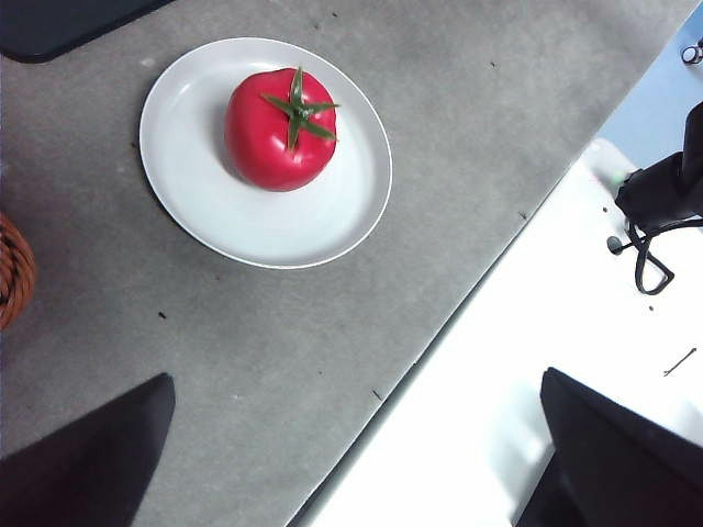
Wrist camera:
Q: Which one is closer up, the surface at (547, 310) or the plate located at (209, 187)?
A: the plate located at (209, 187)
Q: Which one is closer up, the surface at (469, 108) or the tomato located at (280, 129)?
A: the tomato located at (280, 129)
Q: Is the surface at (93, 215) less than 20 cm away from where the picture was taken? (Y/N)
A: N
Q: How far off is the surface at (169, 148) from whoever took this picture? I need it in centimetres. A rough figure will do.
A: 35 cm
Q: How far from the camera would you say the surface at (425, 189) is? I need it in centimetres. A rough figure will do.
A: 43 cm
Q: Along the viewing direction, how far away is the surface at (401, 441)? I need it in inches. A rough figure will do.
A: 14 in
